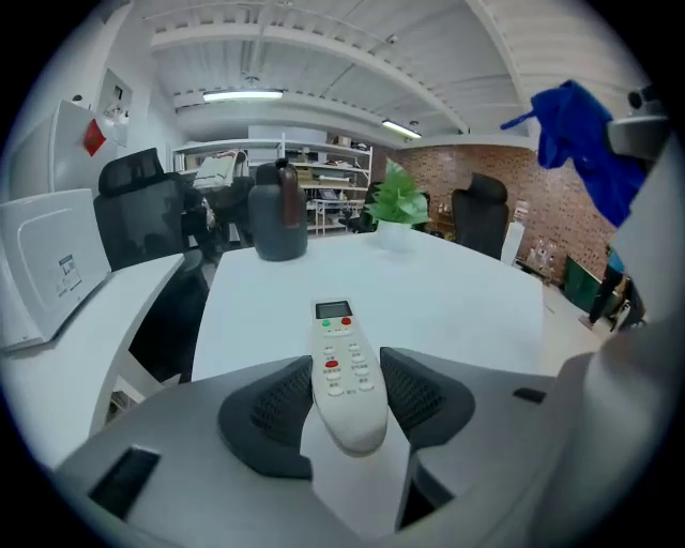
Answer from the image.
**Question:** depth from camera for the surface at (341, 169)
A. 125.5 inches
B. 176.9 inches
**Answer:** A. 125.5 inches

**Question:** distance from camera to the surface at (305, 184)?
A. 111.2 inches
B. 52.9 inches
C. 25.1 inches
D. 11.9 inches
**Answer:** A. 111.2 inches

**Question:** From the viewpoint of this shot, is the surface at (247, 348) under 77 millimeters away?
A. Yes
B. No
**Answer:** B. No

